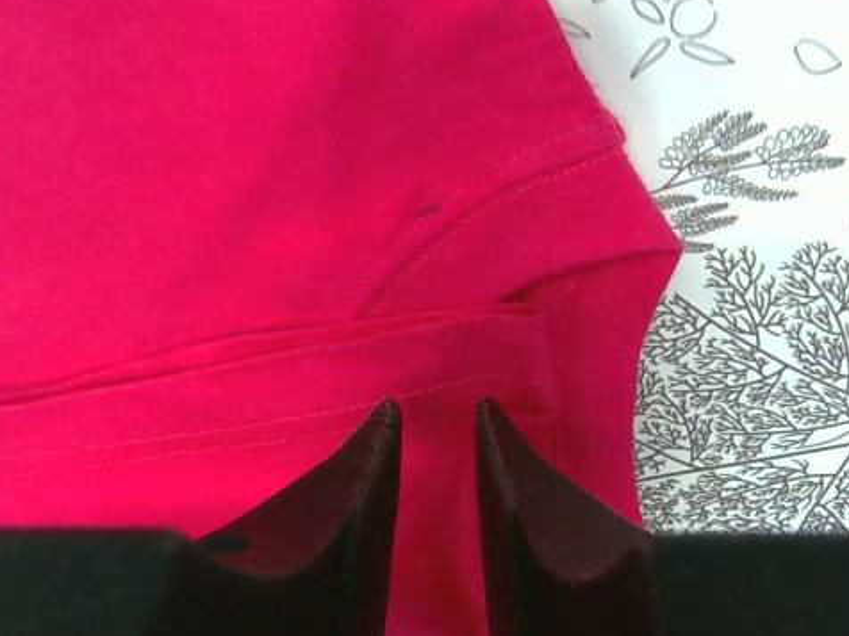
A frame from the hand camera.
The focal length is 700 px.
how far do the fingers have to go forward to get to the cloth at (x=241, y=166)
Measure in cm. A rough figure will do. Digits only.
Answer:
4
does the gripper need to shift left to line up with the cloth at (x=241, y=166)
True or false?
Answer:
true
